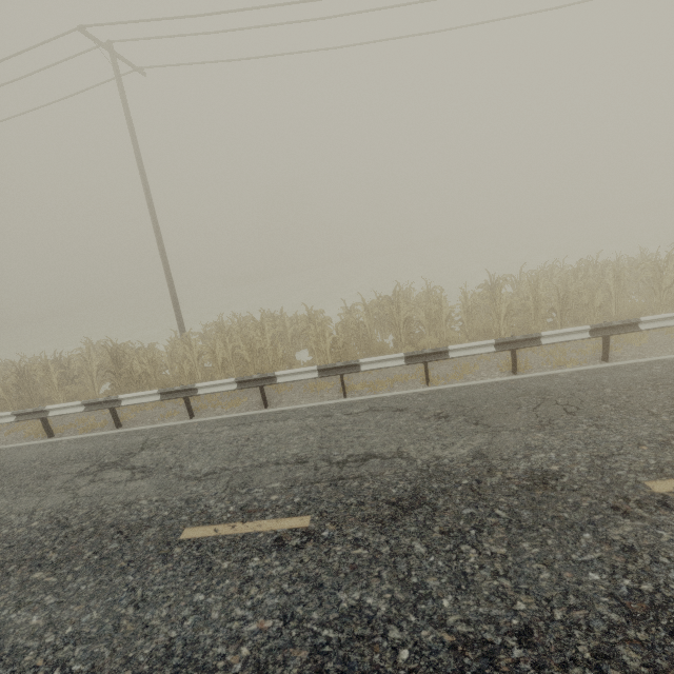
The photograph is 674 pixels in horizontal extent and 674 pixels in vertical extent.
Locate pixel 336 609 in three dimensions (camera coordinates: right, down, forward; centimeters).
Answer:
(-1, 264, 327)

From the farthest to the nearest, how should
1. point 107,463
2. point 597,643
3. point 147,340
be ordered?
point 147,340 > point 107,463 > point 597,643

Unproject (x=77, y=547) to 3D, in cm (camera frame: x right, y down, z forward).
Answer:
(-358, 290, 465)

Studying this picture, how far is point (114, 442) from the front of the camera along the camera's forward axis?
7730mm

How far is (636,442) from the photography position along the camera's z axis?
185 inches

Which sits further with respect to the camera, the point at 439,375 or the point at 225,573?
the point at 439,375

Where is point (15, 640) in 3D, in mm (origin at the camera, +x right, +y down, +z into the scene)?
(-3375, 3187, 3535)

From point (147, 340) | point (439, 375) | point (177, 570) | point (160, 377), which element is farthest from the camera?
point (147, 340)

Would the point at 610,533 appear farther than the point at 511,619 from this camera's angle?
Yes

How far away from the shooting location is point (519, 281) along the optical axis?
12.4 m

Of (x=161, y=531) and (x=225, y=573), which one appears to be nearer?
(x=225, y=573)

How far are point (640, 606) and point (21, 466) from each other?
10525 millimetres

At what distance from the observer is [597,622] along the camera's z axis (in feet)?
9.19

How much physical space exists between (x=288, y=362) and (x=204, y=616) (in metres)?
7.79

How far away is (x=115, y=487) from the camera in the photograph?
5.90 meters

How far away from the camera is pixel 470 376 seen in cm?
821

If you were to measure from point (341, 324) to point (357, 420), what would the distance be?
4.84 metres

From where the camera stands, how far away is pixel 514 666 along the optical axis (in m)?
2.64

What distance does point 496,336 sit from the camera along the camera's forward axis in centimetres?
956

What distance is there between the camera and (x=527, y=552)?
347 cm

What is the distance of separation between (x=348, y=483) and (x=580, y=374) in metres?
5.52

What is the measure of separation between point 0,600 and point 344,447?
4719 mm

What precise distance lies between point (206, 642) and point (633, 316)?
39.5ft
